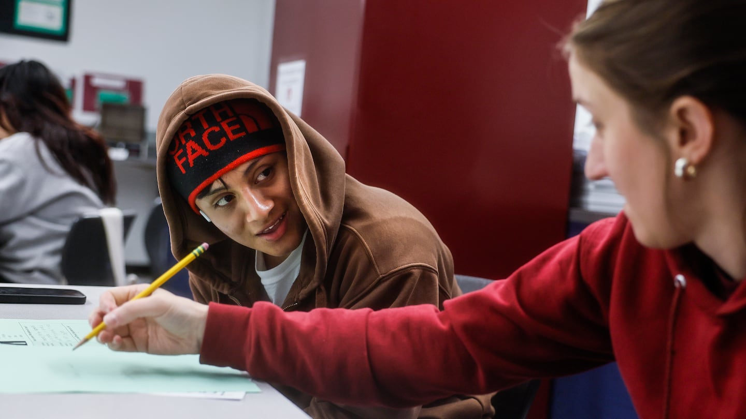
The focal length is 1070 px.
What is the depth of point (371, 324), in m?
1.06
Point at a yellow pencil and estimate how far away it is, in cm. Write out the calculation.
Pixel: (153, 286)
Opposite edges: (72, 349), (208, 244)
Size in the image = √((208 − 72)² + (349 − 244)²) = 172 px
Actual size ≈ 17.0 cm
Depth = focal length × actual size ÷ size in the image = 1070 × 17.0 ÷ 172 = 105.8 cm
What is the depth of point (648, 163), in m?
0.84
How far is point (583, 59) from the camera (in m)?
0.87
